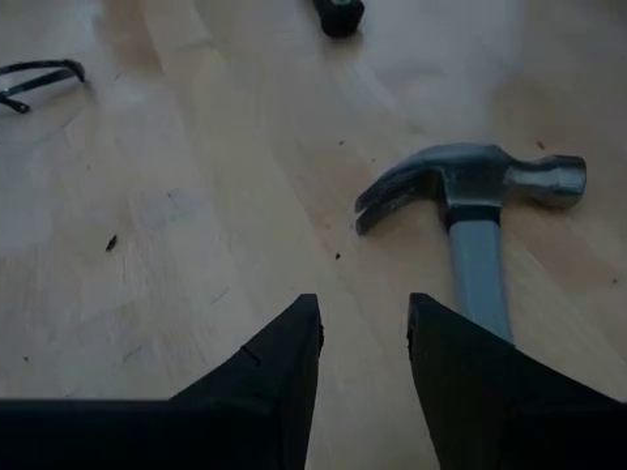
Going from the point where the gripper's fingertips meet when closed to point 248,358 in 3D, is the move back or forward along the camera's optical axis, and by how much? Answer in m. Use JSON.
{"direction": "back", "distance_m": 0.037}

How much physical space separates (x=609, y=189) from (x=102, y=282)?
25.9 cm

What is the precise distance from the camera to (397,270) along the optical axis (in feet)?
0.647

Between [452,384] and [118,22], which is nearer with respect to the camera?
[452,384]

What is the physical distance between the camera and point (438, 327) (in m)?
0.084

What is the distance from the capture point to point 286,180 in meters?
0.236

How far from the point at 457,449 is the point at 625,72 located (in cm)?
29.7

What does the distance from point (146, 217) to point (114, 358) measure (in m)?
0.077

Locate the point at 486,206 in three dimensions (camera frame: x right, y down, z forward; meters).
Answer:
(0.078, -0.013, 0.191)

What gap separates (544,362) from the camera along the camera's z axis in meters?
0.168

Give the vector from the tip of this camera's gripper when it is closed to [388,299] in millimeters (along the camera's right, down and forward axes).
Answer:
(21, 10, 81)

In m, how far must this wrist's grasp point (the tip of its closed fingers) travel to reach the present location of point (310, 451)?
0.078

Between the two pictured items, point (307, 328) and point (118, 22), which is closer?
point (307, 328)

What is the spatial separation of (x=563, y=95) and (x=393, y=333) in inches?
7.62

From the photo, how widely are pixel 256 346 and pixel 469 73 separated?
0.872 ft

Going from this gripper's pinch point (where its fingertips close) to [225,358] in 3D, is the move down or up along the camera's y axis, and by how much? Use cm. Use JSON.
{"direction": "down", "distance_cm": 3.3}

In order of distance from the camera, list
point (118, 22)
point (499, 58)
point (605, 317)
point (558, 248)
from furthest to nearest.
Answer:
point (118, 22) → point (499, 58) → point (558, 248) → point (605, 317)

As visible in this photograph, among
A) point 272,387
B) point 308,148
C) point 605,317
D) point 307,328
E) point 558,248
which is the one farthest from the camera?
point 308,148

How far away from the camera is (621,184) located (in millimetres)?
217

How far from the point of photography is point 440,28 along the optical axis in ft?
1.033

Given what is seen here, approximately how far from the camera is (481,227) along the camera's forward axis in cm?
18.7

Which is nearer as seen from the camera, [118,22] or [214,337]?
[214,337]

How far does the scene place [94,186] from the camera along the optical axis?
0.246 metres

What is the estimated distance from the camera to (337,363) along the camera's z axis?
0.174 meters

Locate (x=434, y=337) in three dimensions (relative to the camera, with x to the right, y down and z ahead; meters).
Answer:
(0.024, 0.020, 0.084)

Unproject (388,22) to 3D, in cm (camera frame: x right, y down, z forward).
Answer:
(5.7, -16.2, 32.4)

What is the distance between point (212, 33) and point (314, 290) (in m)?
0.243
